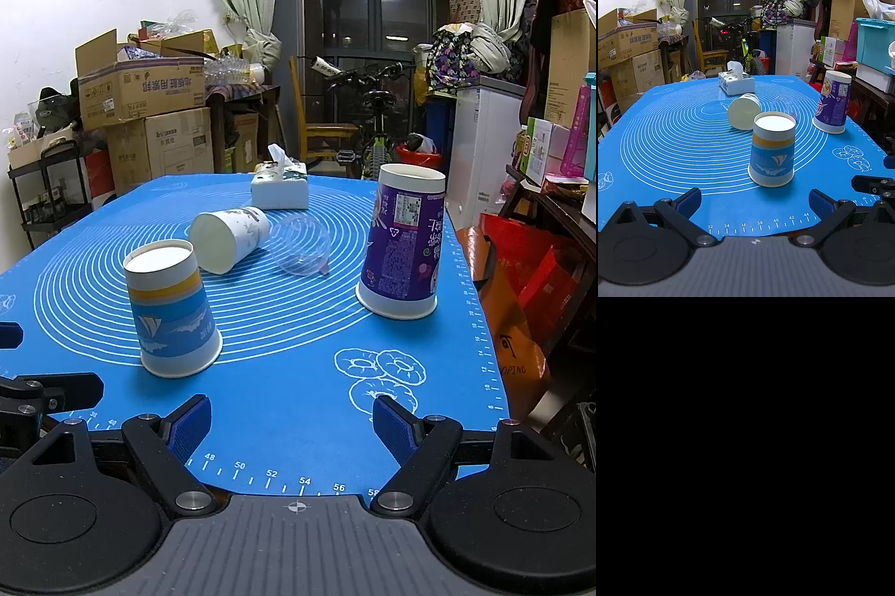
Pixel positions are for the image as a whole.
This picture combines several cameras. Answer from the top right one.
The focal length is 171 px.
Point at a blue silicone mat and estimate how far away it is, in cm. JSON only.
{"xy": [664, 146], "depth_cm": 29.7}
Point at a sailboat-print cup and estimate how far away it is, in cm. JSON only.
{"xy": [772, 149], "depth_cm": 19.9}
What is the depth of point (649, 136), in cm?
32.6
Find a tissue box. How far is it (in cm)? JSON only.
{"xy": [736, 84], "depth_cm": 48.1}
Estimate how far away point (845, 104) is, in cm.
30.3
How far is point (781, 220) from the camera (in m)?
0.19
